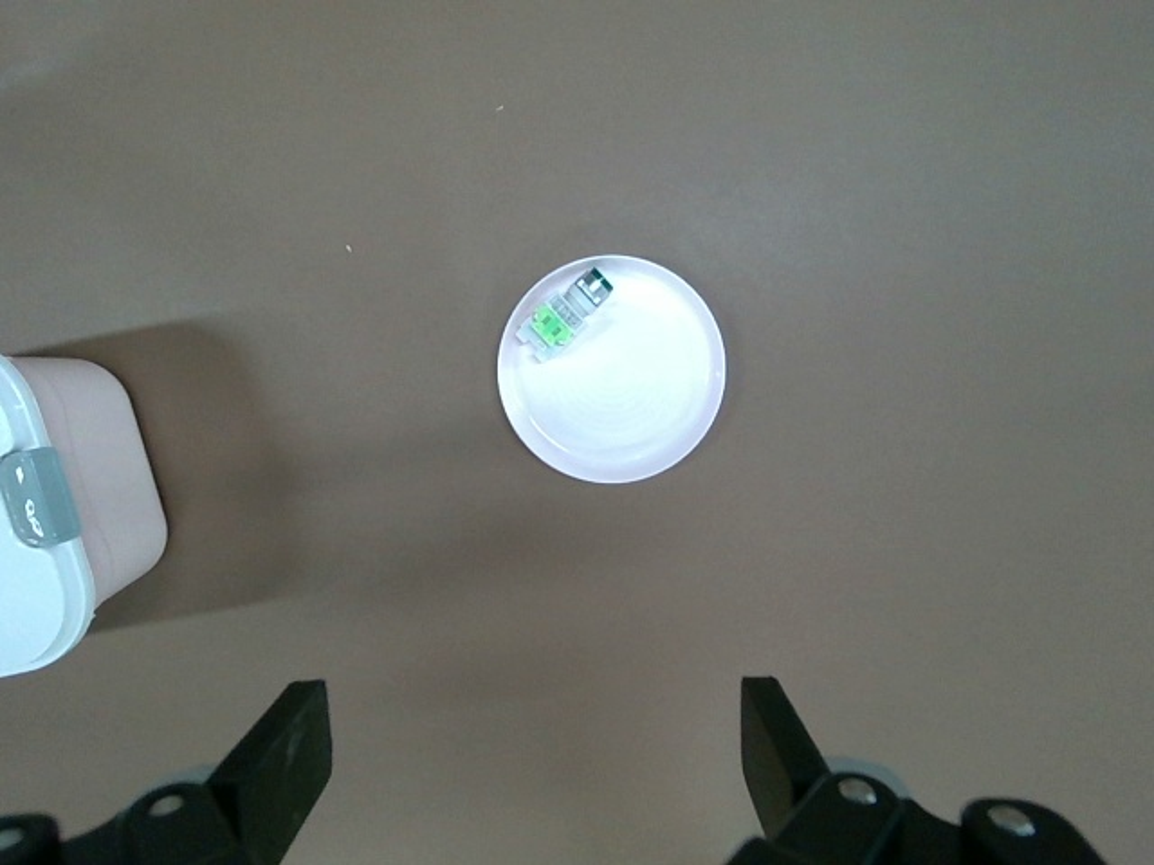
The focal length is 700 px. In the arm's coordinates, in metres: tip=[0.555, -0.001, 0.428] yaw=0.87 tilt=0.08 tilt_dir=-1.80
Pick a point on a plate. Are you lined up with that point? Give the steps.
Plate: pixel (615, 409)
Where the gripper would land: (598, 428)
Gap right in the image: about 0.014 m
Gap up in the image: about 0.016 m
Image right, in the arm's axes = (cos(yaw), sin(yaw)) = (cos(0.87), sin(0.87)) = (0.645, 0.764)
Image up, in the arm's axes = (-sin(yaw), cos(yaw)) = (-0.764, 0.645)
Move = gap right * image right + gap up * image up = 0.014 * (0.645, 0.764) + 0.016 * (-0.764, 0.645) = (-0.003, 0.021) m
Goal = tip + move = (0.555, -0.001) + (-0.003, 0.021) = (0.552, 0.020) m
Length of the move = sqrt((-0.003)^2 + 0.021^2) = 0.021 m
Lined up (within 0.02 m)? 0.021 >= 0.02, so no
